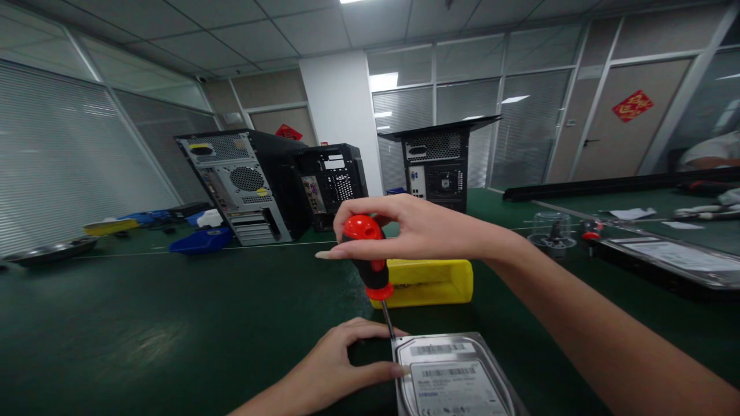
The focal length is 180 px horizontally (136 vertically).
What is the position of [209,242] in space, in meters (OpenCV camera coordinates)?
(-0.504, 0.146, 0.551)

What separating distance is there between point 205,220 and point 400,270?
1.022 m

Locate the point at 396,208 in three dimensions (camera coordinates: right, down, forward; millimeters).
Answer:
(16, 2, 124)

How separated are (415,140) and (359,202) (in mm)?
436

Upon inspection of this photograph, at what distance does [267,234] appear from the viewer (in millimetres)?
563

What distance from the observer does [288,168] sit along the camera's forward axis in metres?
0.539

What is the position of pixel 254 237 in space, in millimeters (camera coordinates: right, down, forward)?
(-377, 126, 570)

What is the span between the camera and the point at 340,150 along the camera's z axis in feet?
1.649

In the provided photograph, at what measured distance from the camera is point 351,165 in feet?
1.685

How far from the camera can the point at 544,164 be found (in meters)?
3.578

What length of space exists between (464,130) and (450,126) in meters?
0.039

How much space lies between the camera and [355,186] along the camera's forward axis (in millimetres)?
553

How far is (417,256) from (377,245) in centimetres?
2.7

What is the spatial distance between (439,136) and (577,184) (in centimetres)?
78.1

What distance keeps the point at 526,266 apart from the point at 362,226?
109 mm

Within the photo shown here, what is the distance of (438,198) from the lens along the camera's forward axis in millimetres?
535

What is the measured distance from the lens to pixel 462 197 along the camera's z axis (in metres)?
0.508

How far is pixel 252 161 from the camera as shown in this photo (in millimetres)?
466
